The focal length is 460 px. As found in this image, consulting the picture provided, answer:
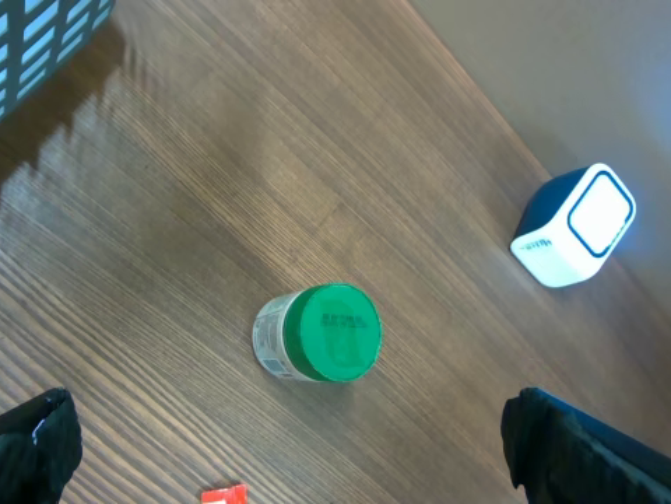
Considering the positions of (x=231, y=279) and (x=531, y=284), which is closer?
(x=231, y=279)

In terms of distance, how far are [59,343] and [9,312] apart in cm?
3.6

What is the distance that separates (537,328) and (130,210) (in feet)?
1.527

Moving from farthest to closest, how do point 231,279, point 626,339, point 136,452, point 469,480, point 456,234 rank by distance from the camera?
point 626,339 → point 456,234 → point 469,480 → point 231,279 → point 136,452

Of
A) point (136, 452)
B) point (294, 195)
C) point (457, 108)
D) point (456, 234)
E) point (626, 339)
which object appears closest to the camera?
point (136, 452)

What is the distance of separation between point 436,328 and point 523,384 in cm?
13.7

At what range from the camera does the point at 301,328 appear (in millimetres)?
289

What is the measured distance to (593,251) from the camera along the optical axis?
0.527 metres

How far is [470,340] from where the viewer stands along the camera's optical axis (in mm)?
488

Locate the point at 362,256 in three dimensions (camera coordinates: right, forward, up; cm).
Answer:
(2.5, 43.4, -0.5)

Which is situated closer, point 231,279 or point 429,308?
point 231,279

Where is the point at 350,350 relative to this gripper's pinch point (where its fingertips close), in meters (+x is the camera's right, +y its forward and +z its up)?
(0.018, 0.209, -0.031)

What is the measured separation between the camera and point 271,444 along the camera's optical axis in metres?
0.347

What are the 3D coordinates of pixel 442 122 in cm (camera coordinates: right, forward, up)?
(12.3, 53.9, 15.0)

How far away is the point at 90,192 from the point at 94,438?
168 mm

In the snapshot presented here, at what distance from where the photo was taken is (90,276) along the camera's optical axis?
30.1 cm

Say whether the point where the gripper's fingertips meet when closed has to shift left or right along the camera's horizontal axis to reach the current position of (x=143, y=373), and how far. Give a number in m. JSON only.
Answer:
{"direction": "left", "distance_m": 0.126}

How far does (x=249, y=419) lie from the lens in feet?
1.120

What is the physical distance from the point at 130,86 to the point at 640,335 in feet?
2.358

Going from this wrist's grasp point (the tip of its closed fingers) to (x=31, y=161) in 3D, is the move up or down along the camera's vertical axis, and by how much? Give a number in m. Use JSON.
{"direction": "up", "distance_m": 0.096}

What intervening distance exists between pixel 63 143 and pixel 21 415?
293 millimetres

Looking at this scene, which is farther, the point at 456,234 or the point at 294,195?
the point at 456,234

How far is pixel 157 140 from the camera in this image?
348mm

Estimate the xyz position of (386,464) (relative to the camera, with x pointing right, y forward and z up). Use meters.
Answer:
(0.044, 0.399, -0.185)

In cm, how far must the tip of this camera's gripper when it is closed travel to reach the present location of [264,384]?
27.3

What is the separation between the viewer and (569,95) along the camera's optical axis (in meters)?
0.555

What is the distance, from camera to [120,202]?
0.322m
